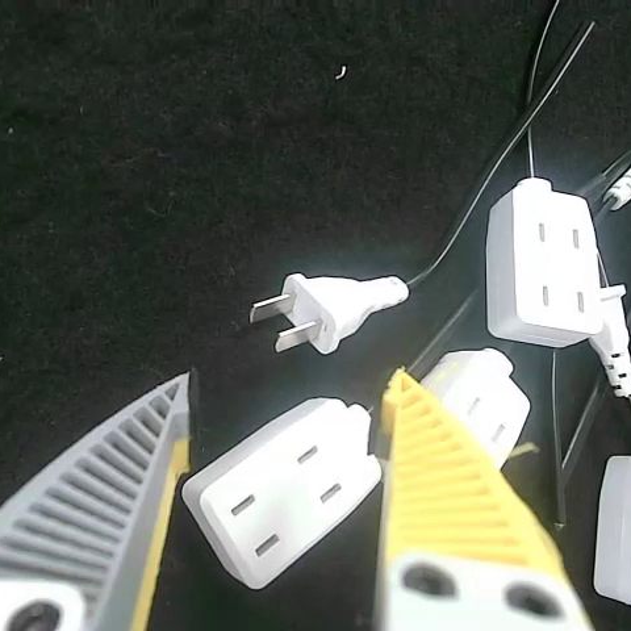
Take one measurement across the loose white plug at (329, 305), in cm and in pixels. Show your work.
Real size ≈ 2.1 cm
Edge pixels: (328, 354), (330, 278)
Size in the image = √((330 - 328)² + (354 - 278)²) = 76 px
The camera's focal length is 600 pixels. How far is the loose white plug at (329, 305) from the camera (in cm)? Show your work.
Distance = focal length · real size / size in the image = 600 · 2.1 / 76 = 16.6 cm
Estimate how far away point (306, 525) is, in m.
0.148
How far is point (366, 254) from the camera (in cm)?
18.1
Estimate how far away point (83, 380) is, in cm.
15.2
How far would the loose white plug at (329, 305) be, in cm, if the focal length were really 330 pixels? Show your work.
Distance = focal length · real size / size in the image = 330 · 2.1 / 76 = 9.1 cm
